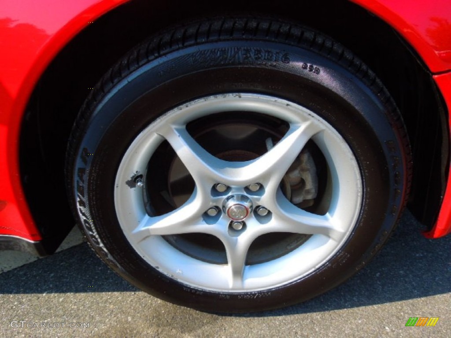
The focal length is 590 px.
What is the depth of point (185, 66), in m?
0.968
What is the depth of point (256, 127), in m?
1.109
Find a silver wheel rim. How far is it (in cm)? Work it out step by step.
Position in the image: (237, 185)
Opposite edges: (114, 203), (361, 190)
Size in pixels = √((361 - 114)² + (203 - 190)²) = 247 px
Physical size ≈ 45.7 cm
Distance = focal length × physical size / size in pixels = 590 × 45.7 / 247 = 109.2 cm
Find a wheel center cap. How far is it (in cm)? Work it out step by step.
Position in the image: (237, 207)
Opposite edges: (222, 207), (251, 207)
Size in pixels = 251 - 222 = 29 px
Physical size ≈ 5.4 cm
Distance = focal length × physical size / size in pixels = 590 × 5.4 / 29 = 109.9 cm
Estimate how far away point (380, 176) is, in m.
1.044
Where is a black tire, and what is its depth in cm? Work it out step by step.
Position in the image: (248, 77)
Opposite edges: (69, 155), (405, 139)
Size in pixels = √((405 - 69)² + (155 - 139)²) = 336 px
Physical size ≈ 57.5 cm
Distance = focal length × physical size / size in pixels = 590 × 57.5 / 336 = 101.0 cm
